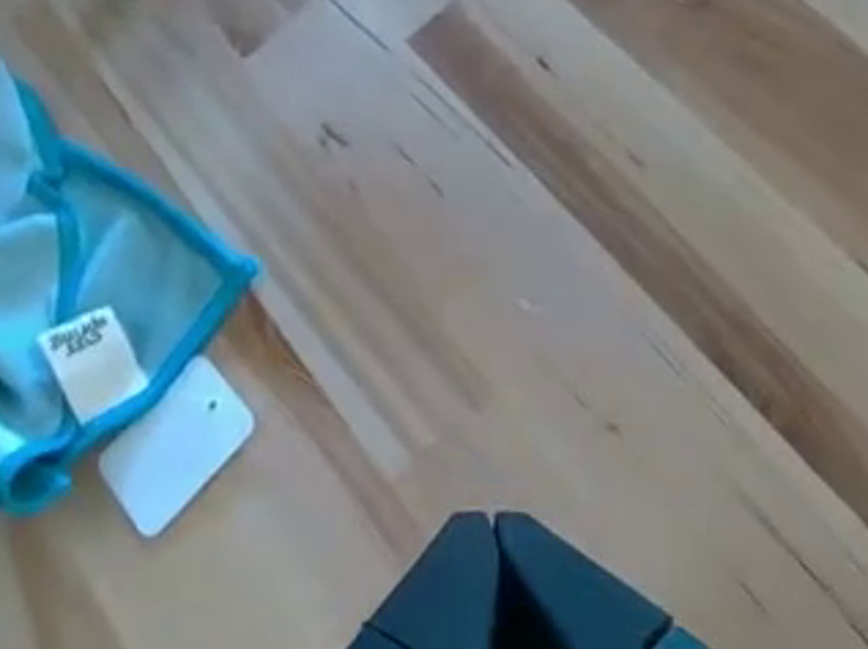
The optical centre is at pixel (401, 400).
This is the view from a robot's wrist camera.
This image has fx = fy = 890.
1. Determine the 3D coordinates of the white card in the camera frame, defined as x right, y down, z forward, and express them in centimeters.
(-7.5, 1.6, 27.2)
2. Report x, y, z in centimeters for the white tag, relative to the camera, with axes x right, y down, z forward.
(-10.4, -1.3, 27.6)
